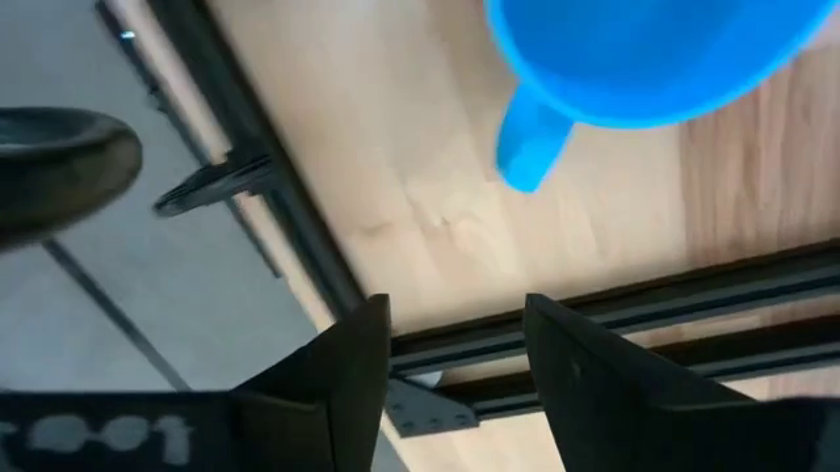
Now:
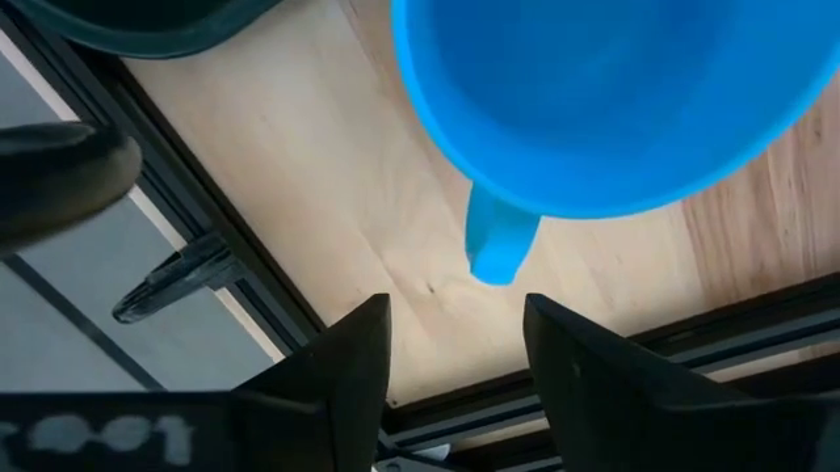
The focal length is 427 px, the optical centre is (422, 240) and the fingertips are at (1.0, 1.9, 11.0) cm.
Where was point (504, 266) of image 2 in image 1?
[531, 174]
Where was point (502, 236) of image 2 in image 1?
[533, 149]
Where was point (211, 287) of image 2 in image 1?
[249, 192]
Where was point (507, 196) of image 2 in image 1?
[552, 101]
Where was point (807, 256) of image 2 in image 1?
[781, 230]
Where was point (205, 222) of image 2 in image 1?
[253, 126]
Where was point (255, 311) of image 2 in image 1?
[283, 219]
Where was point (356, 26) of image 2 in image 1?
out of view
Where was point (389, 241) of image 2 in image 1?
[414, 172]
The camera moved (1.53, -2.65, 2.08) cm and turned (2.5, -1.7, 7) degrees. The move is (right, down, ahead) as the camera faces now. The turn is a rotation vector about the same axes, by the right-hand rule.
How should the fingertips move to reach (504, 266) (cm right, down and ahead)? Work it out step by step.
Match in image 1: (531, 174)
Lens distortion: small
Corrected for the turn = (531, 174) rotated by (-2.5, 1.7, -7) degrees = (536, 179)
Disparity in y = 179 − 266 = -87 px
Pixels from centre = 179 − 240 = -61 px
Depth = (focal length × move down − pixels from centre × move ahead) / disparity = (427 × (-2.65) − (-61) × 2.08) / (-87) = (-1131.55 − (-126.88)) / (-87) = -1004.67 / (-87) = 11.5 cm
Right of the camera = (x − centre x) × depth / focal length = (504 − 422) × 11.5 / 427 = 2.2 cm
Down from the camera = (y − centre y) × depth / focal length = (266 − 240) × 11.5 / 427 = 0.7 cm
From the fingertips = (right, down, depth) − fingertips = (2.2, 0.7, 11.5) − (1.0, 1.9, 11.0) = (1.2, -1.2, 0.5) cm
Between the fingers? maybe
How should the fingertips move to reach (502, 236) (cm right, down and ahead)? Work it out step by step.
Match in image 1: (533, 149)
Lens distortion: small
Corrected for the turn = (533, 149) rotated by (-2.5, 1.7, -7) degrees = (535, 154)
Disparity in y = 154 − 236 = -82 px
Pixels from centre = 154 − 240 = -86 px
Depth = (focal length × move down − pixels from centre × move ahead) / disparity = (427 × (-2.65) − (-86) × 2.08) / (-82) = (-1131.55 − (-178.88)) / (-82) = -952.67 / (-82) = 11.6 cm
Right of the camera = (x − centre x) × depth / focal length = (502 − 422) × 11.6 / 427 = 2.2 cm
Down from the camera = (y − centre y) × depth / focal length = (236 − 240) × 11.6 / 427 = -0.1 cm
From the fingertips = (right, down, depth) − fingertips = (2.2, -0.1, 11.6) − (1.0, 1.9, 11.0) = (1.2, -2.0, 0.6) cm
Between the fingers? maybe
